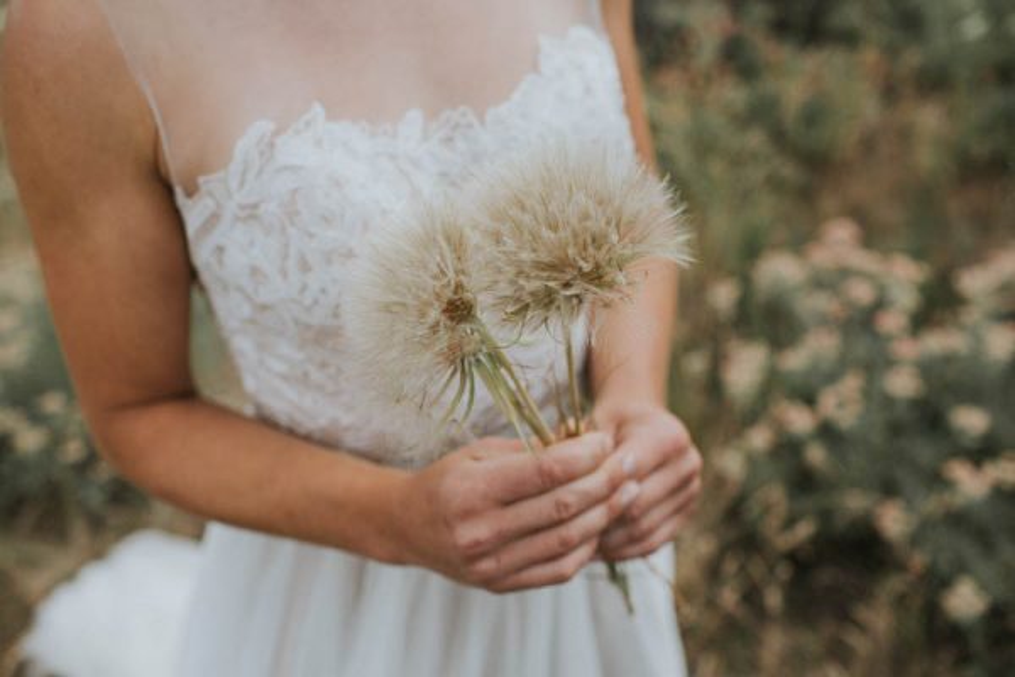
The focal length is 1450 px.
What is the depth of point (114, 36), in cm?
81.4
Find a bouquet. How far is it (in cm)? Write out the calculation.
Location: (510, 285)
Edge pixels: (381, 390), (648, 173)
Apparent size = √((648 − 381)² + (390 − 173)²) = 344 px
Physical size ≈ 16.6 cm
Distance = focal length × physical size ÷ apparent size = 1450 × 16.6 ÷ 344 = 70.0 cm
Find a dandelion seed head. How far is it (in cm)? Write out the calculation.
Location: (574, 231)
Edge pixels: (488, 259), (674, 197)
Apparent size = √((674 − 488)² + (259 − 197)²) = 196 px
Physical size ≈ 9.4 cm
Distance = focal length × physical size ÷ apparent size = 1450 × 9.4 ÷ 196 = 69.5 cm
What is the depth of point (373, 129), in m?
0.881
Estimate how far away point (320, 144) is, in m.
0.865
